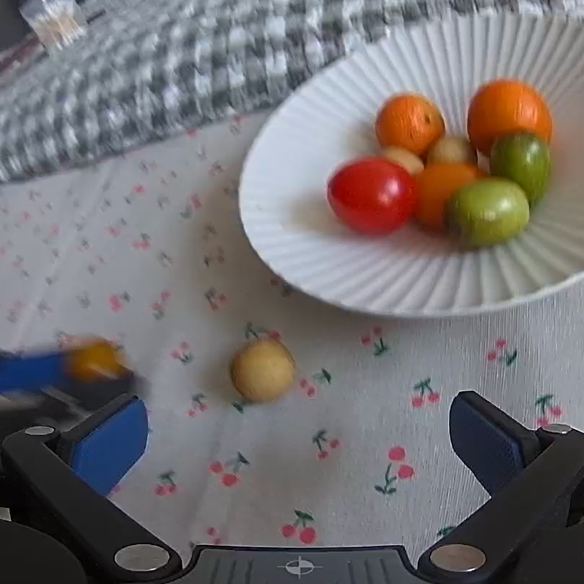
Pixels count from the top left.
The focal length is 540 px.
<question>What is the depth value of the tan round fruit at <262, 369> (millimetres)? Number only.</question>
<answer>221</answer>
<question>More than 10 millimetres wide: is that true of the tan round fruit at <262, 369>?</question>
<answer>yes</answer>
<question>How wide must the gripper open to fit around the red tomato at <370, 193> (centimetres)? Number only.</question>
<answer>3.6</answer>
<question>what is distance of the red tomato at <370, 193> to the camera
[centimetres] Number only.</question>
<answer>22.6</answer>
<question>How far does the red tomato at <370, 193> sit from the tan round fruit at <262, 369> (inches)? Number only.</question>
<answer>3.4</answer>
